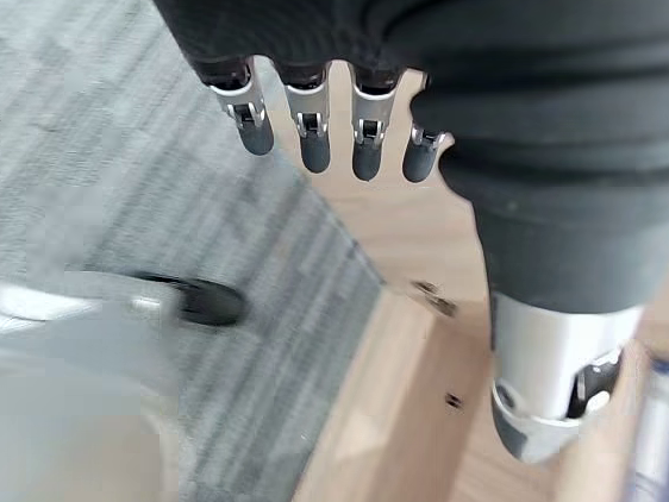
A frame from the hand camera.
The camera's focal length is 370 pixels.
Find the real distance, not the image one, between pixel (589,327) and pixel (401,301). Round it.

70cm or so.

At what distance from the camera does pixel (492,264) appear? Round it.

Depth: 7cm.

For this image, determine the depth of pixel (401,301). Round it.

Maybe 75cm.

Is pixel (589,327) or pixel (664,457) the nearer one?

Pixel (589,327) is closest.

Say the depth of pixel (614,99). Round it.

Roughly 5cm.

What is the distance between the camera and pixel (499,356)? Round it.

Depth: 8cm.

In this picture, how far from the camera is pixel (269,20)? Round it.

Depth: 7cm.

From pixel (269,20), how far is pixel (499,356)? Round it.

Estimated: 8cm.

